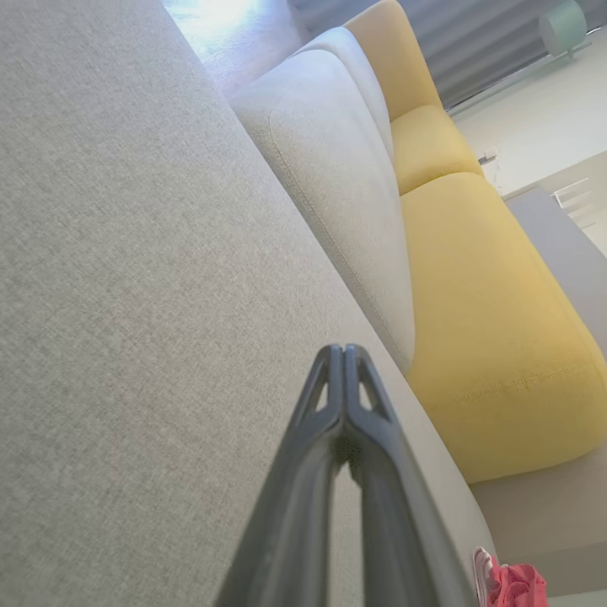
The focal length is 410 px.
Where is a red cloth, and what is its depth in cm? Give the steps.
Location: (518, 584)
Endpoints: (493, 581), (545, 581)
Apparent size = 545 - 493 = 52 px
Real size ≈ 6.3 cm
Depth = focal length · real size / apparent size = 410 · 6.3 / 52 = 49.7 cm
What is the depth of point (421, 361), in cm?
89.9
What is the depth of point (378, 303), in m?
0.733
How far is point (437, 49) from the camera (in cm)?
318.7
